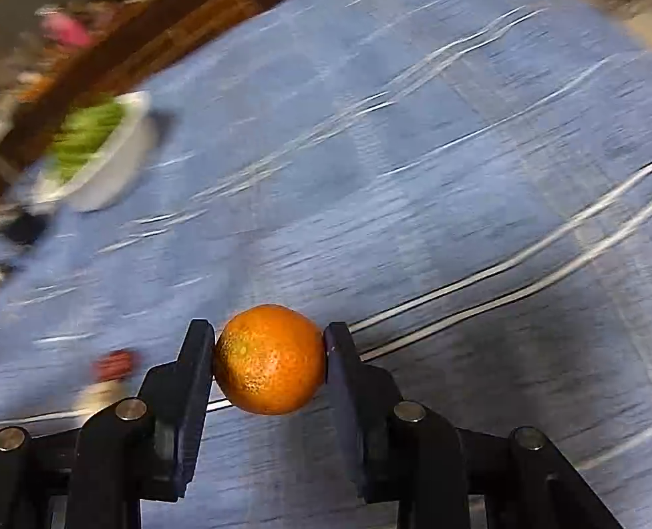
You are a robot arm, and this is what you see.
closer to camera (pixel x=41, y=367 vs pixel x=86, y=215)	Pixel x=41, y=367
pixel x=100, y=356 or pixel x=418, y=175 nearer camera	Pixel x=418, y=175
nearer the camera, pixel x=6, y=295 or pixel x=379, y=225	Pixel x=379, y=225
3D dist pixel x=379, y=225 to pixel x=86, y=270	257 mm
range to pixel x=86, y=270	309 mm
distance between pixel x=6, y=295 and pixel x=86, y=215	152 mm
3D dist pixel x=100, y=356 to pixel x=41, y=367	74 mm
